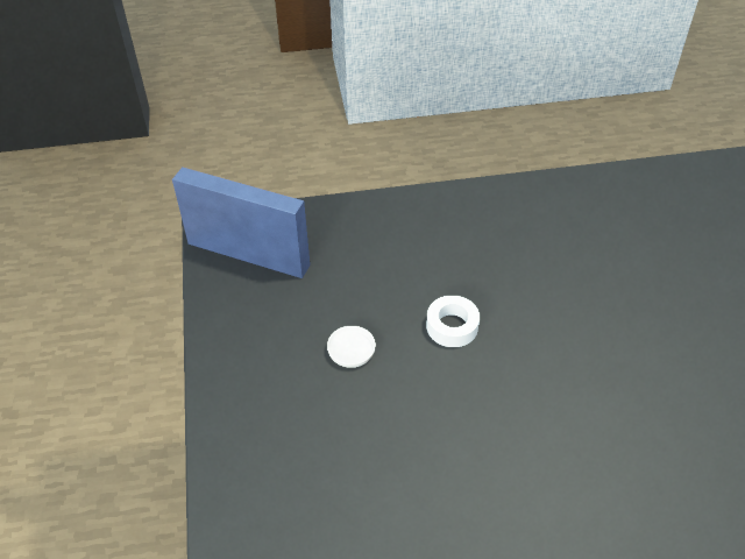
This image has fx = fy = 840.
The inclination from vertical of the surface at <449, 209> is 90°.
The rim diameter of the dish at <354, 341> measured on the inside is 4.8 cm.
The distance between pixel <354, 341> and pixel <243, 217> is 18.1 cm.
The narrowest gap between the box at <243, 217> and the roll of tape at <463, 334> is 15.2 cm.
